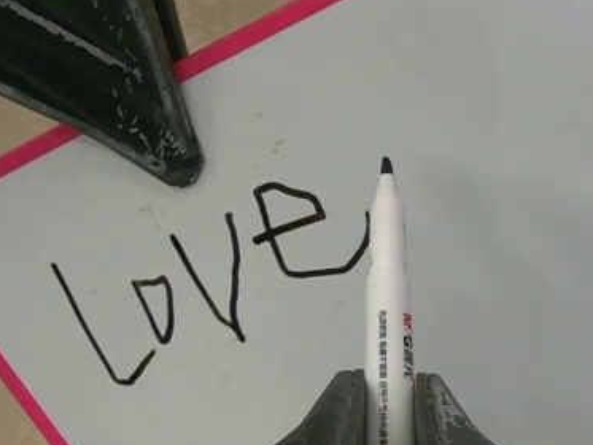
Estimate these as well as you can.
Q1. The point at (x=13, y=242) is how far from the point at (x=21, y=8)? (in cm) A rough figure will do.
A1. 8 cm

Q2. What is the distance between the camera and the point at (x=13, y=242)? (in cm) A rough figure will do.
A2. 24 cm

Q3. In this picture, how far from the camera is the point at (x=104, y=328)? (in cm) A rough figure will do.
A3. 24 cm

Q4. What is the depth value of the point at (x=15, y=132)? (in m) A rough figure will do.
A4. 0.54 m

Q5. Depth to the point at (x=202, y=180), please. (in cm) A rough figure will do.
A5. 22 cm

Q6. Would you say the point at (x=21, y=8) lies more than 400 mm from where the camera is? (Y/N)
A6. N

